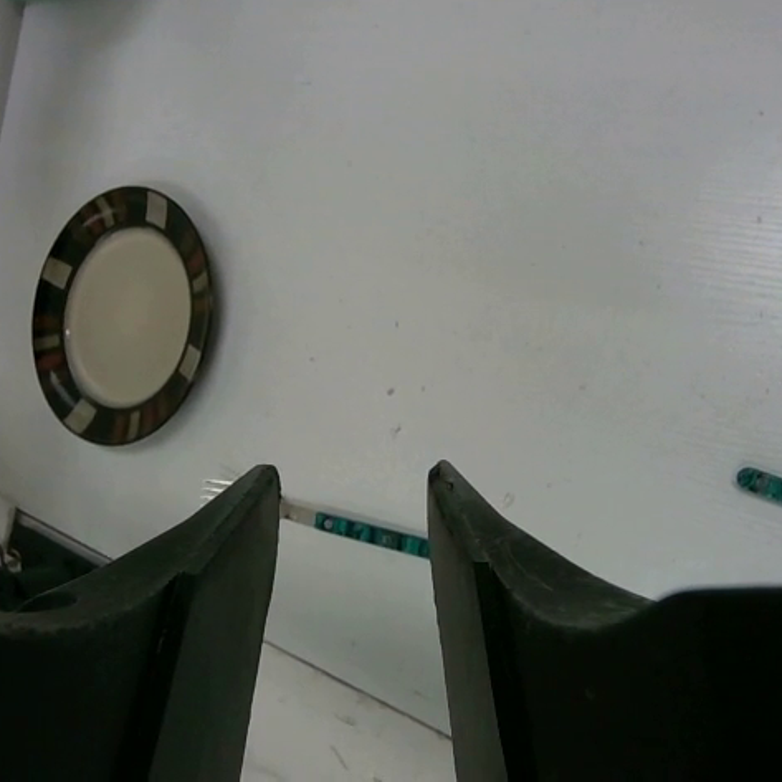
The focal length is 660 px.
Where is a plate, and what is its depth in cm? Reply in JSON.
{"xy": [124, 301], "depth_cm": 56.9}
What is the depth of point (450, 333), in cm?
43.2
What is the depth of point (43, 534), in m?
0.619
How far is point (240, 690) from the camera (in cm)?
10.4
